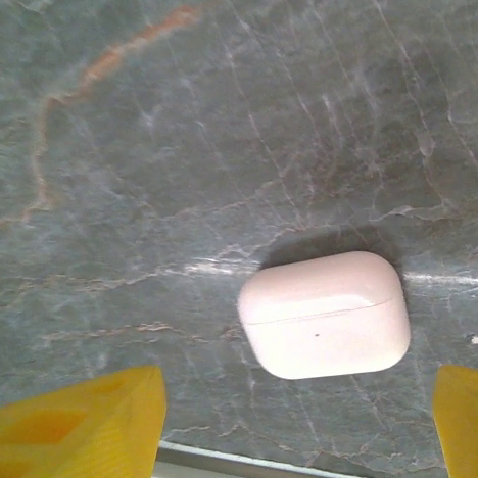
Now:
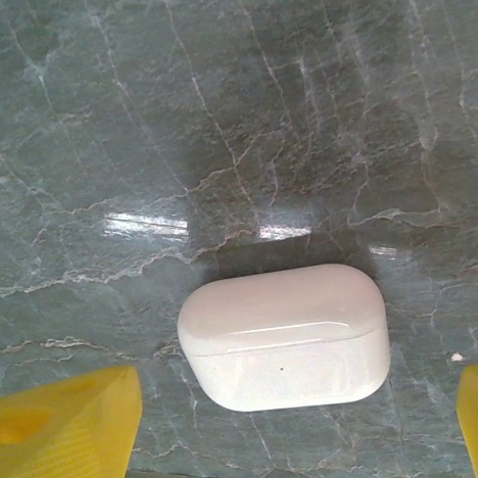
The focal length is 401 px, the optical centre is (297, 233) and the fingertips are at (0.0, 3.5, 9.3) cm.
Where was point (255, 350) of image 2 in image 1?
[295, 319]
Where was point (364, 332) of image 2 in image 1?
[378, 302]
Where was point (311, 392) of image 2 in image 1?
[342, 359]
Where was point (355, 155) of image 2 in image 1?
[371, 164]
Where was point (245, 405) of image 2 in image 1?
[290, 373]
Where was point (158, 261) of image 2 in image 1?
[225, 256]
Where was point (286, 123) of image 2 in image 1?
[316, 143]
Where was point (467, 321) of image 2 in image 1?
out of view
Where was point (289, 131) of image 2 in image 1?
[319, 149]
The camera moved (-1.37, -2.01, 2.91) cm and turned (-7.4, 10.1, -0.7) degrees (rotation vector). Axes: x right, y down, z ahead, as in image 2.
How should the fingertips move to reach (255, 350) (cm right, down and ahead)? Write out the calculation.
Match in image 1: (295, 319)
Lens distortion: small
With the camera's turn undone = (295, 319) rotated by (7.4, -10.1, 0.7) degrees = (223, 266)
Shift in y = 266 - 350 = -84 px
Pixels from centre = 266 - 233 = 33 px
Depth = (focal length * move down - pixels from centre * move ahead) / shift = (401 * (-2.01) - 33 * 2.91) / (-84) = (-806.01 - 96.03) / (-84) = -902.04 / (-84) = 10.7 cm
Right of the camera = (x - centre x) * depth / focal length = (255 - 297) * 10.7 / 401 = -1.1 cm
Down from the camera = (y - centre y) * depth / focal length = (350 - 233) * 10.7 / 401 = 3.1 cm
Offset = (right, down, depth) - fingertips = (-1.1, 3.1, 10.7) - (0.0, 3.5, 9.3) = (-1.1, -0.4, 1.4) cm
Between the fingers? maybe
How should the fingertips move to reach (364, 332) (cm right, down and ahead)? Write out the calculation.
Match in image 1: (378, 302)
Lens distortion: small
With the camera's turn undone = (378, 302) rotated by (7.4, -10.1, 0.7) degrees = (305, 249)
Shift in y = 249 - 332 = -83 px
Pixels from centre = 249 - 233 = 16 px
Depth = (focal length * move down - pixels from centre * move ahead) / shift = (401 * (-2.01) - 16 * 2.91) / (-83) = (-806.01 - 46.56) / (-83) = -852.57 / (-83) = 10.3 cm
Right of the camera = (x - centre x) * depth / focal length = (364 - 297) * 10.3 / 401 = 1.7 cm
Down from the camera = (y - centre y) * depth / focal length = (332 - 233) * 10.3 / 401 = 2.5 cm
Offset = (right, down, depth) - fingertips = (1.7, 2.5, 10.3) - (0.0, 3.5, 9.3) = (1.7, -1.0, 1.0) cm
Between the fingers? maybe
